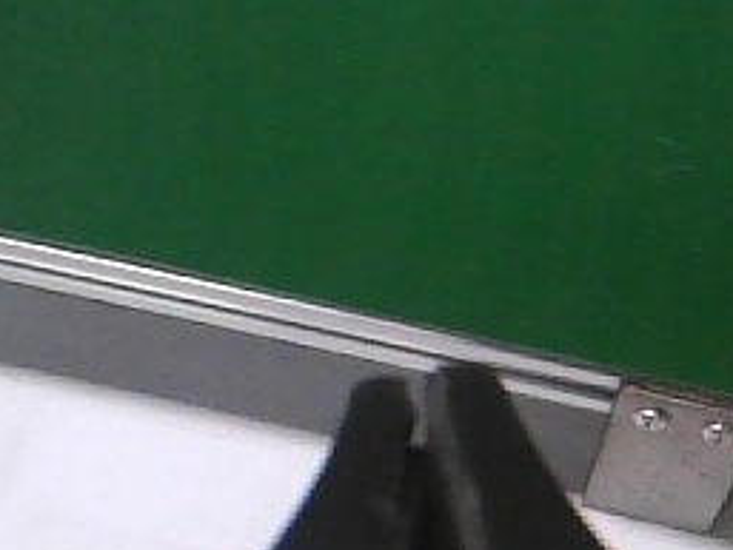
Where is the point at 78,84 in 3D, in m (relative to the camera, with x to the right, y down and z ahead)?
(-0.074, -0.049, 0.359)

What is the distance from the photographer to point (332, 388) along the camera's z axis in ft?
1.18

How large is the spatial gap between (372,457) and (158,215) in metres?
0.25

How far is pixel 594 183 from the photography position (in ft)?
1.14

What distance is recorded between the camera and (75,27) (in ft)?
1.21

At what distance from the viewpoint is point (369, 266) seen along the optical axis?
333 mm

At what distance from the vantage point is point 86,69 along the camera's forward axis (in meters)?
0.36

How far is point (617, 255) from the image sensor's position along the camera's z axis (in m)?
0.34

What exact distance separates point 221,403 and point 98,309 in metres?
0.05

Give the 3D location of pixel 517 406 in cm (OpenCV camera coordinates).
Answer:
(3.6, 3.1, 34.0)

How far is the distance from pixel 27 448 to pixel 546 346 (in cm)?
14.8

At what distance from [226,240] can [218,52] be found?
57mm

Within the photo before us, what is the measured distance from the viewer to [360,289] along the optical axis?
1.084 ft

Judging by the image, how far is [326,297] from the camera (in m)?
0.33

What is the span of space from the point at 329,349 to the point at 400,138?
56 mm

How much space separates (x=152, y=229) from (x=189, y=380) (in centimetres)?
5.4

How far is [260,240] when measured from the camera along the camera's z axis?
337mm

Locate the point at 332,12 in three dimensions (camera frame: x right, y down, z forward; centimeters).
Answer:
(-0.9, -7.0, 37.3)
